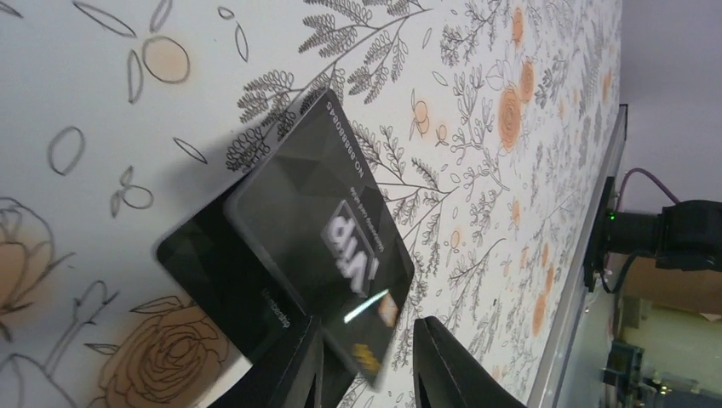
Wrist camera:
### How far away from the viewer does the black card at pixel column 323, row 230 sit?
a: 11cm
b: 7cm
a: 11cm

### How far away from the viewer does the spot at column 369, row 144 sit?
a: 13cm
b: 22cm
a: 13cm

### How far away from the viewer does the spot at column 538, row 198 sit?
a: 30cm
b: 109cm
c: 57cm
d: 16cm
a: 30cm

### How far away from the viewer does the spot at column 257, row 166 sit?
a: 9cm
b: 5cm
a: 9cm

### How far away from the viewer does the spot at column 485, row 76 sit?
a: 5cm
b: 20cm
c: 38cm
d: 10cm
b: 20cm

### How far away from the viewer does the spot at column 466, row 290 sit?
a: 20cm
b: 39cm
a: 20cm

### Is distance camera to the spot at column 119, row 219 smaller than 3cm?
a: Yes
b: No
b: No

